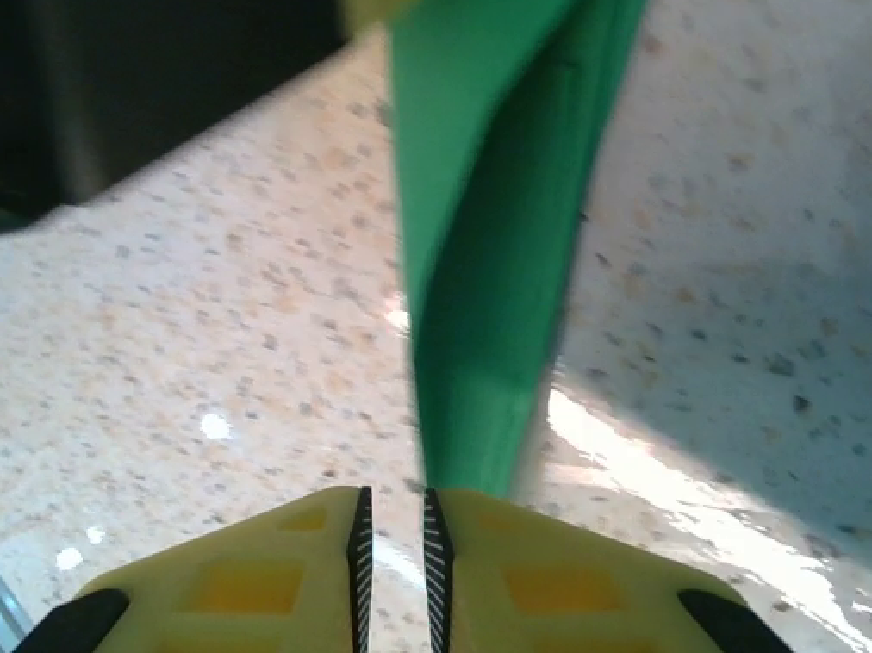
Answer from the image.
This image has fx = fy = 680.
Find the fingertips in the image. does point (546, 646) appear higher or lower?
In the image, point (546, 646) appears lower than the fingertips.
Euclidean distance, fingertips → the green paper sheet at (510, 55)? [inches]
Around 2.8in, I'd say.
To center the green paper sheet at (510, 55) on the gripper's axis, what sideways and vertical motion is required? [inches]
It's 0.7in to the right and 2.2in up.
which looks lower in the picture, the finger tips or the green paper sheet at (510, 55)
In the picture, the finger tips appear lower than the green paper sheet at (510, 55).
